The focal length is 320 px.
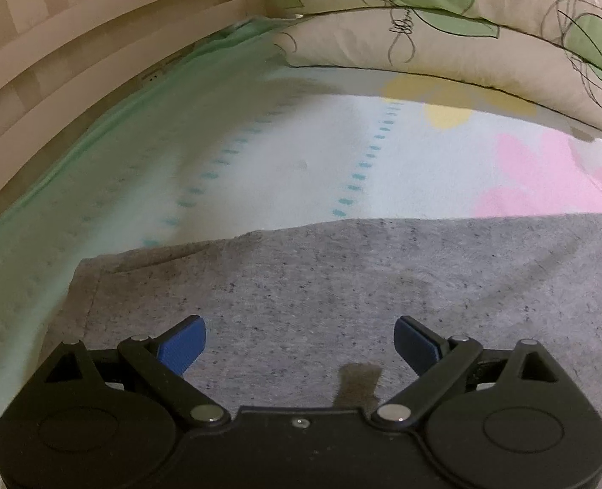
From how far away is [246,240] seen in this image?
0.740 ft

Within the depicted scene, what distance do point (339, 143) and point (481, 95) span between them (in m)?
0.246

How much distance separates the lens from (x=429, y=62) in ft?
1.310

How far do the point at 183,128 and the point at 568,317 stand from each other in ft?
1.495

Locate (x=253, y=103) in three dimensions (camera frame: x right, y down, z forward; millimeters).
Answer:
(-65, -193, 410)

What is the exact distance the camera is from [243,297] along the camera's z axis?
0.661 feet

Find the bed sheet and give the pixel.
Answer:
(298, 159)

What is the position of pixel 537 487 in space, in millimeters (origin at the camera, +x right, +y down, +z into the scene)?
(41, 42, 33)

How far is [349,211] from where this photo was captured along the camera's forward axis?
24.2cm

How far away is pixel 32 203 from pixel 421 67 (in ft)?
1.993

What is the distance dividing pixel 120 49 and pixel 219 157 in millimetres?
440

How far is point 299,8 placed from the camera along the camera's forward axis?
1.467ft

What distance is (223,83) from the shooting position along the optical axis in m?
0.498

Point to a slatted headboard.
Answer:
(44, 74)

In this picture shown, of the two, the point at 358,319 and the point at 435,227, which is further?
the point at 435,227

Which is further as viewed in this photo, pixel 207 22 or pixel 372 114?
pixel 207 22

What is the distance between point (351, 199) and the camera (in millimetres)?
252

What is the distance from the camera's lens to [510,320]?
16.3cm
